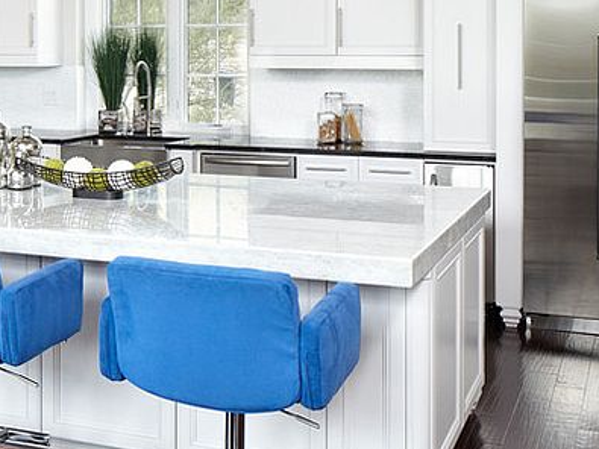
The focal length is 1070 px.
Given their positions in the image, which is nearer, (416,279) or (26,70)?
(416,279)

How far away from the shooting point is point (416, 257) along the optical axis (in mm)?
3017

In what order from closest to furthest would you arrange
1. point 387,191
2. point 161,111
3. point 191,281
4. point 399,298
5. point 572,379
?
point 191,281, point 399,298, point 387,191, point 572,379, point 161,111

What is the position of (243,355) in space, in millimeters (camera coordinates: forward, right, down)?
(2706, -142, 323)

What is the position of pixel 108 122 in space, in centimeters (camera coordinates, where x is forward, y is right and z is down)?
(733, -132, -71)

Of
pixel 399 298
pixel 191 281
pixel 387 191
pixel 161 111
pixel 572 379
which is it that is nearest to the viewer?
pixel 191 281

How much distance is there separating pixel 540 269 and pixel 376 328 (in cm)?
268

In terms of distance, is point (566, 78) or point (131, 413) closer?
point (131, 413)

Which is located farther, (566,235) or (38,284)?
(566,235)

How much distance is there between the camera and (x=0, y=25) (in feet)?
23.2

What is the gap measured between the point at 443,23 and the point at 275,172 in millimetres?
1295

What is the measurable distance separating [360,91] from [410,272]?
3.98 metres

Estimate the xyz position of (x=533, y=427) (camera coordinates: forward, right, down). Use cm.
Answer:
(439, 91, 79)

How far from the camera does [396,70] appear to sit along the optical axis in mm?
6613

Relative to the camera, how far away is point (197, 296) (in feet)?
8.79

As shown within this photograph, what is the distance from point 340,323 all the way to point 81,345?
1.30 meters

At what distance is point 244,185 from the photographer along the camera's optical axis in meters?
4.32

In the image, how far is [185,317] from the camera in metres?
2.71

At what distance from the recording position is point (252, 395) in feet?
8.98

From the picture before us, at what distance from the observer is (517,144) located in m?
5.90

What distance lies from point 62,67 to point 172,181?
3306mm

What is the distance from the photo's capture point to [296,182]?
171 inches

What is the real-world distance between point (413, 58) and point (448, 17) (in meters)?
0.36
